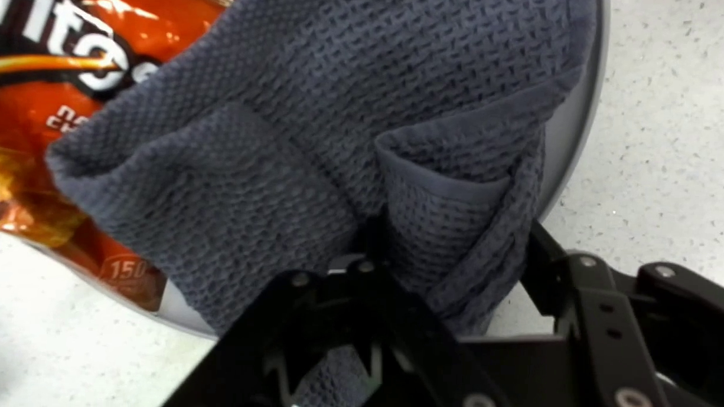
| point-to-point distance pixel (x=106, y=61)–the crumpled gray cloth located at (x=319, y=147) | 68 millimeters |
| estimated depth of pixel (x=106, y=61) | 128 millimeters |
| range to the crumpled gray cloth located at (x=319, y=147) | 150 millimeters |
